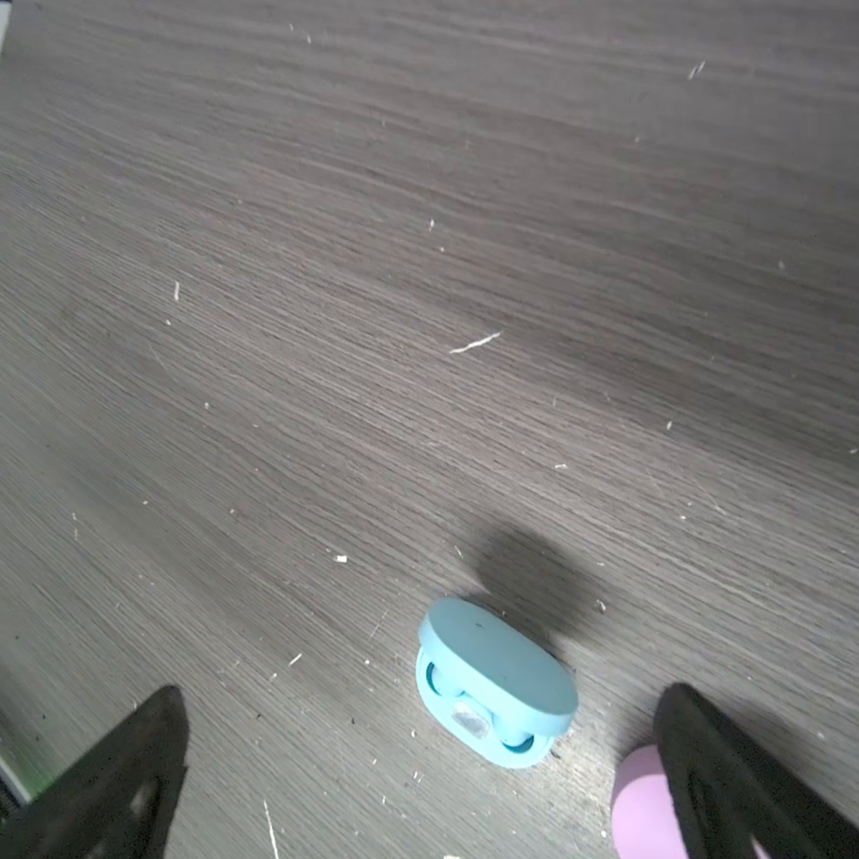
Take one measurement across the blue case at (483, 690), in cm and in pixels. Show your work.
True span ≈ 5.0 cm
Edges: (452, 734), (523, 635)
Span in pixels = √((523 - 452)² + (734 - 635)²) = 122 px
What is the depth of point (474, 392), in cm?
21.3
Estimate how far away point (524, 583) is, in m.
0.203
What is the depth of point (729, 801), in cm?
7.1
